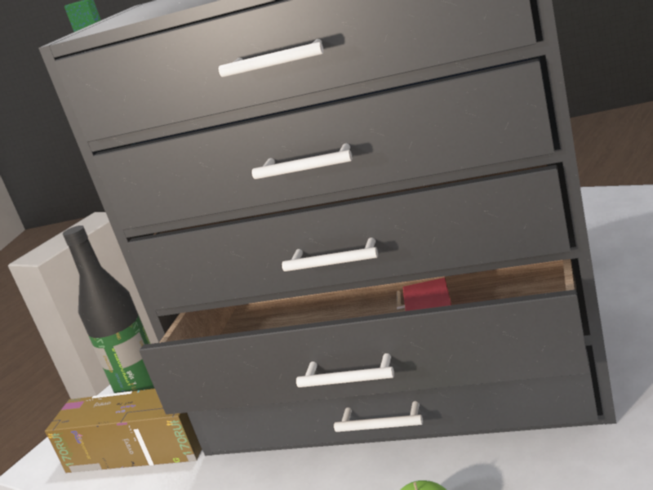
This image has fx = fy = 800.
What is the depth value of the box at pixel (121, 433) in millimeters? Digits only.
1064
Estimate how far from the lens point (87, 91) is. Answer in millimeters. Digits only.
852
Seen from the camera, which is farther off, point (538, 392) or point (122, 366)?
point (122, 366)
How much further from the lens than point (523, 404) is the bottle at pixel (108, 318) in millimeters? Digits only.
203
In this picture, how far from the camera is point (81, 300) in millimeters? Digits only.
1121
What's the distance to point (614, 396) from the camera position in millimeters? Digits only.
955
